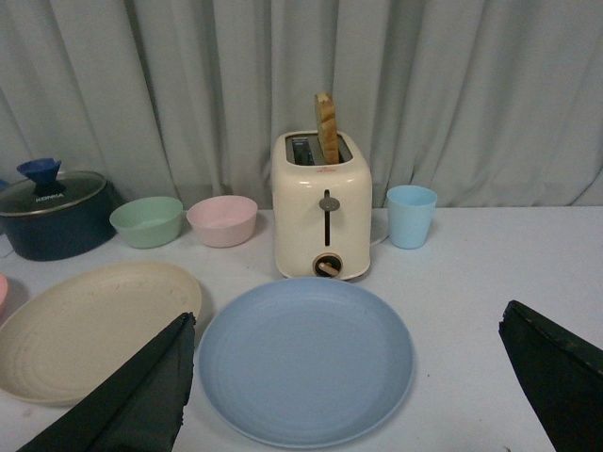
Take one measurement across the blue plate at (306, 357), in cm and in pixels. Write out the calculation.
Physical size ≈ 21.8 cm
Edges: (199, 363), (413, 363)
Apparent size = 413 − 199 = 214 px
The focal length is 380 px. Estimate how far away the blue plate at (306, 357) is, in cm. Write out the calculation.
Depth = focal length × physical size ÷ apparent size = 380 × 21.8 ÷ 214 = 38.7 cm
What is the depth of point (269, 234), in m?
0.645
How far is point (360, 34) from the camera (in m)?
0.532
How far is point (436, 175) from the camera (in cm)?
67.0
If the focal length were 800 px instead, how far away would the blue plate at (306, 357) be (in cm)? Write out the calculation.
Depth = focal length × physical size ÷ apparent size = 800 × 21.8 ÷ 214 = 81.5 cm
